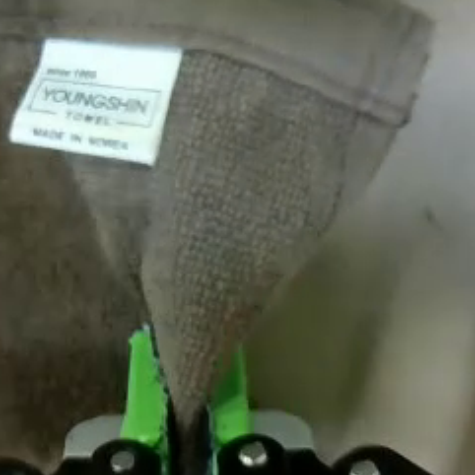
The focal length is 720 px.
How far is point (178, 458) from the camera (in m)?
0.118
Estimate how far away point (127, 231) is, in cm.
14.7
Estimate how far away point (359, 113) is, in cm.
13.9
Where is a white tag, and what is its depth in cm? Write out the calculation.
Pixel: (97, 99)
Opposite edges: (85, 155), (104, 45)
Apparent size = √((104 - 85)² + (155 - 45)²) = 112 px
Real size ≈ 2.3 cm
Depth = focal length × real size / apparent size = 720 × 2.3 / 112 = 14.8 cm
